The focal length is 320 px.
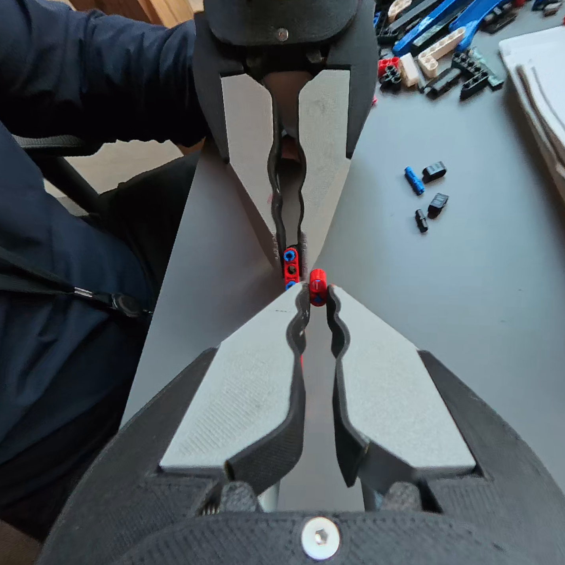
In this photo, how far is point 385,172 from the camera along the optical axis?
0.251 metres

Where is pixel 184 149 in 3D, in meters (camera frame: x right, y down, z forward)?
(-0.300, -0.412, 1.120)

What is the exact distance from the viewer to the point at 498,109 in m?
0.240

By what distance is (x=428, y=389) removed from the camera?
0.248 ft

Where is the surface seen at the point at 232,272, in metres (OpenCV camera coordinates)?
(-0.037, -0.005, 0.259)

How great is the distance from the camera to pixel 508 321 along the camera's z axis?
17.3cm

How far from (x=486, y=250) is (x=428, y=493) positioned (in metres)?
0.188

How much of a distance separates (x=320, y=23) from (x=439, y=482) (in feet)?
0.633

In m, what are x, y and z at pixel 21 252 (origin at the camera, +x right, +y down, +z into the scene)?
(-0.217, -0.022, 0.303)

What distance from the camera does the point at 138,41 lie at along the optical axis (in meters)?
0.330

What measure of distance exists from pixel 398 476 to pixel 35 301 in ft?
1.097

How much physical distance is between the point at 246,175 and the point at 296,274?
0.056 m

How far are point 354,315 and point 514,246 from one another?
0.497ft

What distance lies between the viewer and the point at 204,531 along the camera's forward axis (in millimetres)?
48

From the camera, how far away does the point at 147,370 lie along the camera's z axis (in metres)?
0.246

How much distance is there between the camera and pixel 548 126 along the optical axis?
0.198 metres

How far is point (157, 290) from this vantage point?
0.423 metres
